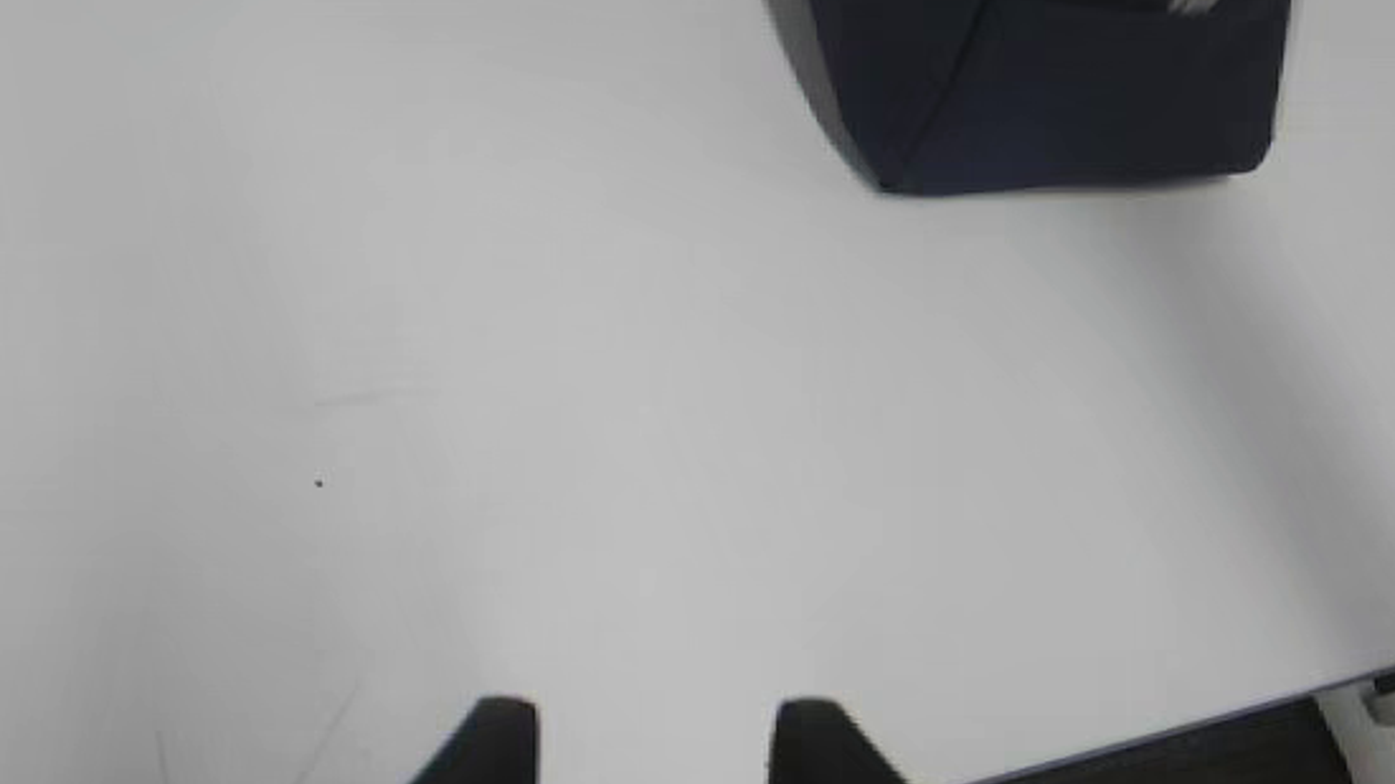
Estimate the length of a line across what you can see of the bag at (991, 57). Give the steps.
Physical size ≈ 14.6 cm
Edges: (825, 57), (1282, 57)
Apparent size = 1282 − 825 = 457 px
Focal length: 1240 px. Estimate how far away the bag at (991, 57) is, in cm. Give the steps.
Distance = focal length × physical size / apparent size = 1240 × 14.6 / 457 = 39.6 cm
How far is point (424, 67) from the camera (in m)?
0.45
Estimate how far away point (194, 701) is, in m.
0.34
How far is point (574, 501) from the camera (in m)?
0.37
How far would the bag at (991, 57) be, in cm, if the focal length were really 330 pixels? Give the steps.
Distance = focal length × physical size / apparent size = 330 × 14.6 / 457 = 10.5 cm
